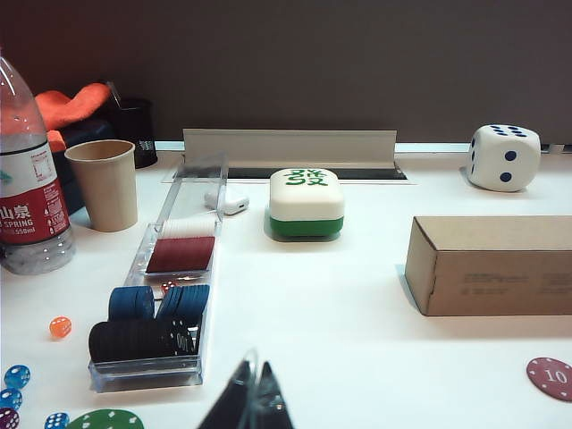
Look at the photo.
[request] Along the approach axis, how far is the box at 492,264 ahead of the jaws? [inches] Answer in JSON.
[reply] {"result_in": 8.4}
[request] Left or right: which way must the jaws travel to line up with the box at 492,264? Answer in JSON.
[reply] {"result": "right"}
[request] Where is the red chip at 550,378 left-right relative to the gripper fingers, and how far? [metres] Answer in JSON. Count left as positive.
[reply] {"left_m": -0.197}
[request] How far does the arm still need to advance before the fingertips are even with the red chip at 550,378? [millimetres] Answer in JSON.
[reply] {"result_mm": 140}
